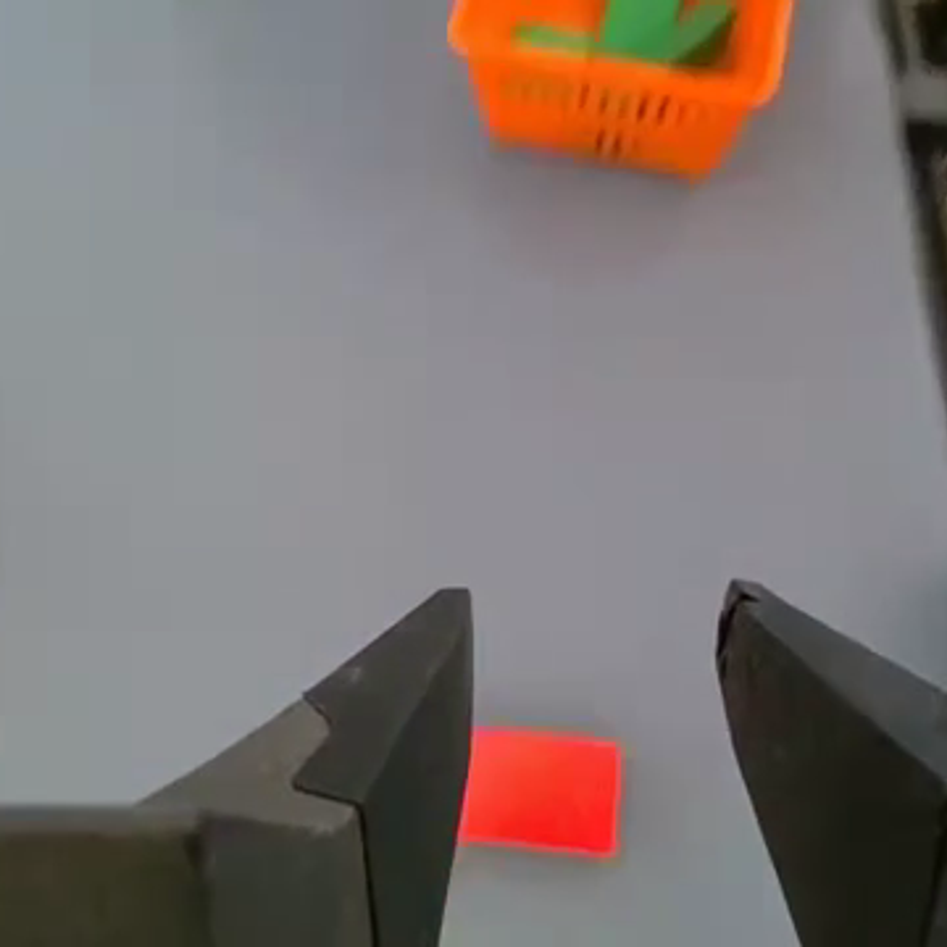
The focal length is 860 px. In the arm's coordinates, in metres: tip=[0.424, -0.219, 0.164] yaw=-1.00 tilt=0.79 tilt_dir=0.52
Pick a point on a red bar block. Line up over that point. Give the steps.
Red bar block: at (543, 787)
Spot straight below the gripper: (527, 770)
Gap right in the picture ≈ 0.005 m
Gap up in the picture ≈ -0.005 m
Picture right, in the arm's axes = (cos(yaw), sin(yaw)) = (cos(-1.00), sin(-1.00)) = (0.540, -0.841)
Picture up, in the arm's axes = (-sin(yaw), cos(yaw)) = (0.841, 0.540)
Move = gap right × picture right + gap up × picture up = 0.005 × (0.540, -0.841) + (-0.005) × (0.841, 0.540) = (-0.002, -0.007) m
Target = tip + move = (0.424, -0.219) + (-0.002, -0.007) = (0.422, -0.226) m
Length of the move = √((-0.002)² + (-0.007)²) = 0.007 m
Lined up before moving (within 0.02 m)? 0.007 < 0.02, so yes
